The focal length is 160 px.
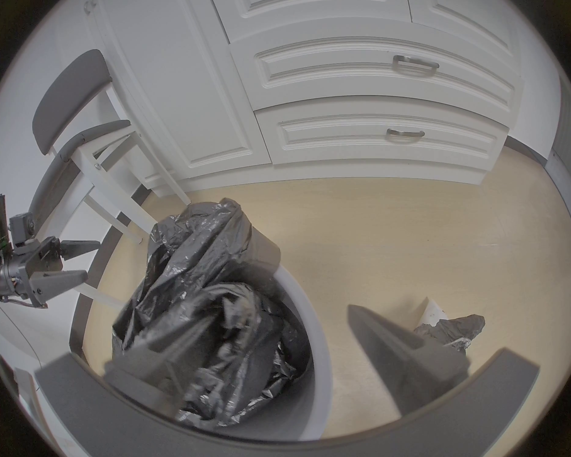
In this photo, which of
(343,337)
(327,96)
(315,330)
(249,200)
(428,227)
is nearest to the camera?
(315,330)

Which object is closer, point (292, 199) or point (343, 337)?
point (343, 337)

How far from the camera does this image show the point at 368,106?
294mm

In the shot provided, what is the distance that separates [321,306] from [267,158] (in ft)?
1.486

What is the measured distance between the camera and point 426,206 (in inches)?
14.53

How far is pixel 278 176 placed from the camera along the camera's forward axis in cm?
55.3

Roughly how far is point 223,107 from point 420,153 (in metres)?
0.583

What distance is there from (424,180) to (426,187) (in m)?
0.040

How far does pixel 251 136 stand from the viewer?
0.427m

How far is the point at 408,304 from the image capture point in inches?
10.08

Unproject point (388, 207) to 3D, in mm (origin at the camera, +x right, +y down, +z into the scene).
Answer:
(296, -60, 401)

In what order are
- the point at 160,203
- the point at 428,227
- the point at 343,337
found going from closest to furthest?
the point at 343,337, the point at 428,227, the point at 160,203

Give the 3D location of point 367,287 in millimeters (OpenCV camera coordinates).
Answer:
(175, 125, 303)

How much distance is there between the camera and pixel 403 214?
1.234 feet

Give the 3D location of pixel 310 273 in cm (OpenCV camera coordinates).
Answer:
(5.8, 10.2, 35.3)

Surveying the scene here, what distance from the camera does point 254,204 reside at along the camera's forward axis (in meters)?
0.532

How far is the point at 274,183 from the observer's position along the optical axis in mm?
574

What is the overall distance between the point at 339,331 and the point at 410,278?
0.193 meters

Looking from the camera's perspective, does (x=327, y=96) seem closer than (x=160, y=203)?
Yes

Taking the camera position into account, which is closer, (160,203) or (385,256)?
(385,256)

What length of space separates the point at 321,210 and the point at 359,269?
0.198 metres

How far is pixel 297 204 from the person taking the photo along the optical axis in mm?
485

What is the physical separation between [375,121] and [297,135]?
214mm
